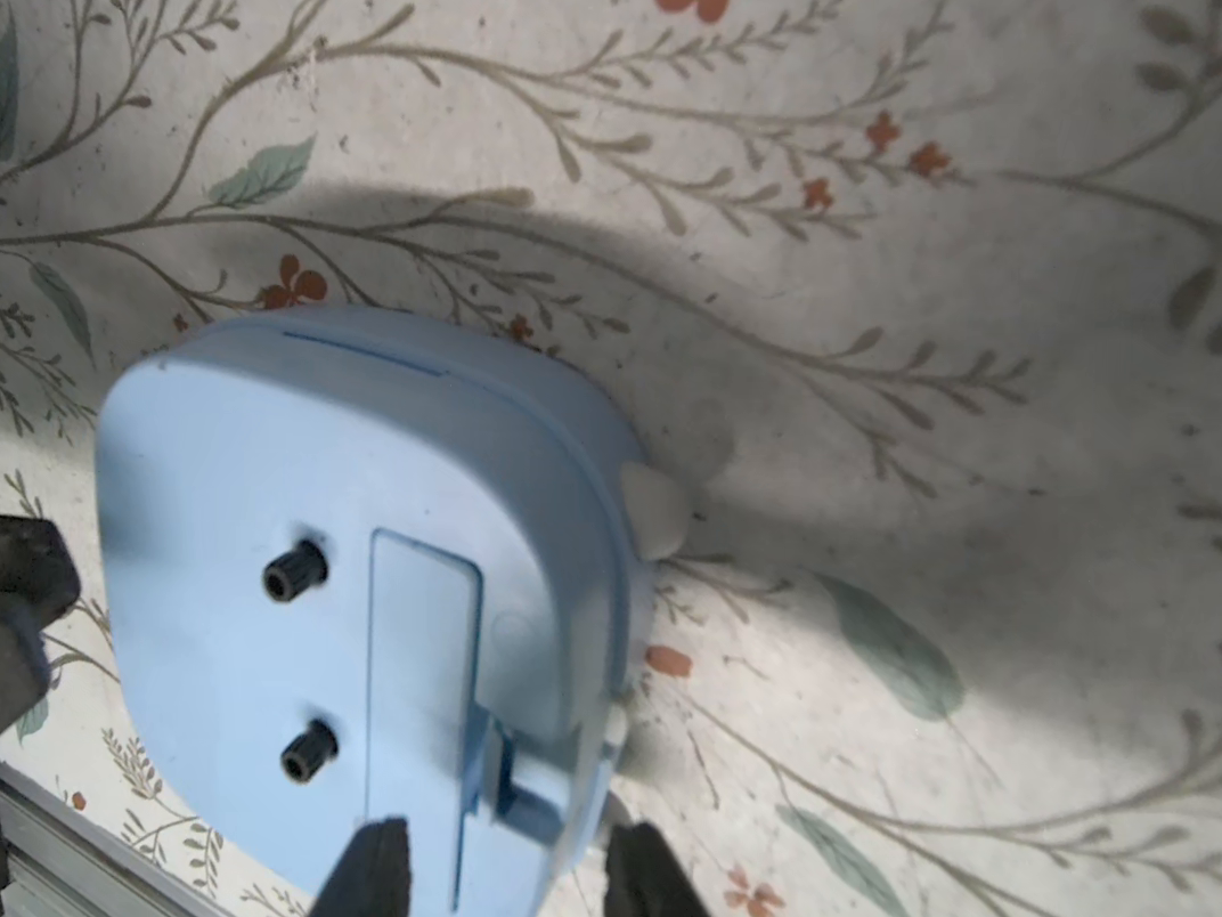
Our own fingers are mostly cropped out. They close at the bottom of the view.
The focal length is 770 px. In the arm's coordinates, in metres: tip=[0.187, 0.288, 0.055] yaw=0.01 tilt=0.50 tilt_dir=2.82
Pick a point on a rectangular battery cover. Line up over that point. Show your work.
Rectangular battery cover: pixel (417, 632)
Where the gripper would land: (560, 794)
Error right in the image ~ -0.020 m
Error up in the image ~ 0.020 m
Image right, in the arm's axes = (cos(yaw), sin(yaw)) = (cos(0.01), sin(0.01)) = (1.000, 0.010)
Image up, in the arm's axes = (-sin(yaw), cos(yaw)) = (-0.010, 1.000)
Move = error right * image right + error up * image up = -0.020 * (1.000, 0.010) + 0.020 * (-0.010, 1.000) = (-0.020, 0.020) m
Target = tip + move = (0.187, 0.288) + (-0.020, 0.020) = (0.167, 0.308) m
Length of the move = sqrt((-0.020)**2 + 0.020**2) = 0.028 m
Lined up already (within 0.02 m)? 0.028 >= 0.02, so no
